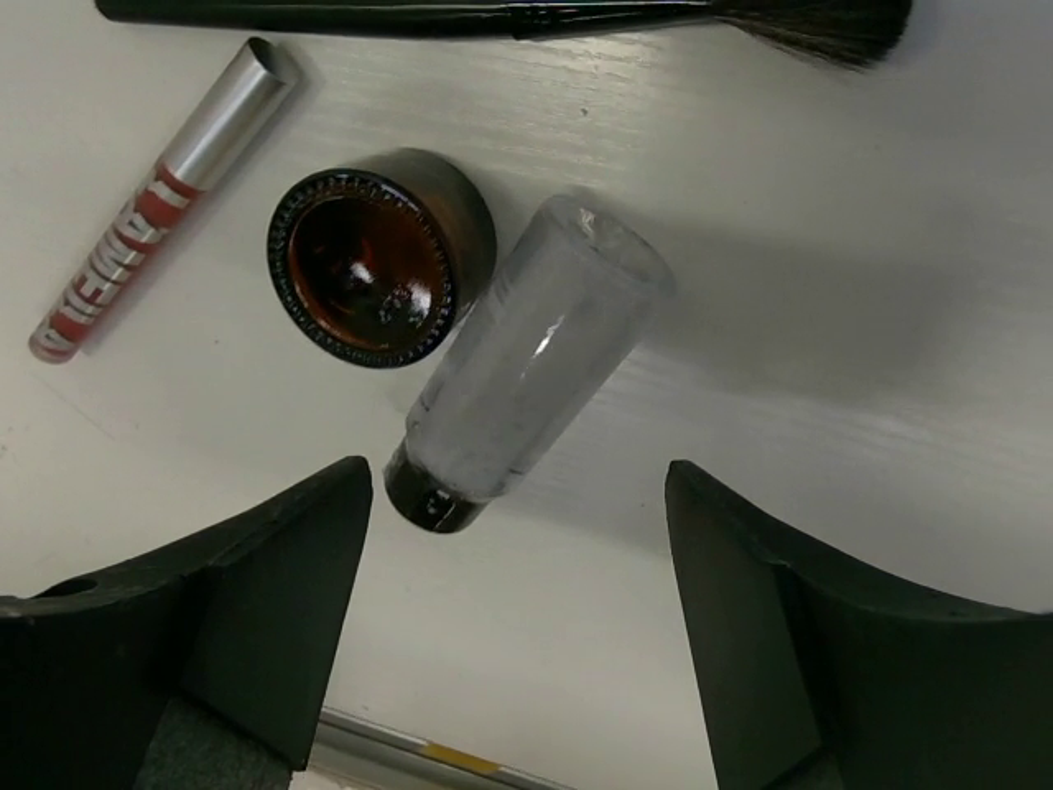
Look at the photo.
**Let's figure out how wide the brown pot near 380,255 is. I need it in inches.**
2.0 in.

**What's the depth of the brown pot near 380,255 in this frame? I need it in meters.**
0.139 m.

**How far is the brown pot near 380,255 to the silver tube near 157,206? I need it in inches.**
2.9 in.

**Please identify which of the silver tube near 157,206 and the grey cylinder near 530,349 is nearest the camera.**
The grey cylinder.

